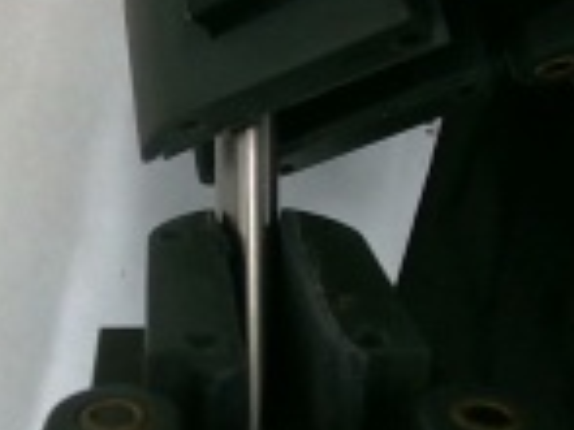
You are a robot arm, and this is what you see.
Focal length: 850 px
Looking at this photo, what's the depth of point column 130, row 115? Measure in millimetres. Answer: ~141 millimetres.
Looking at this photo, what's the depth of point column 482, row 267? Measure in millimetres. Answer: ~242 millimetres.
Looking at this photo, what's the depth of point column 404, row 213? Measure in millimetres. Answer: ~162 millimetres.
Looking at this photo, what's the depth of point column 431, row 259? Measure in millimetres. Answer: ~237 millimetres.
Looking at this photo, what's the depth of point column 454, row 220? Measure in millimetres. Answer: ~239 millimetres.
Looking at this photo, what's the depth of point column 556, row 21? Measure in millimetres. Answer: ~99 millimetres.
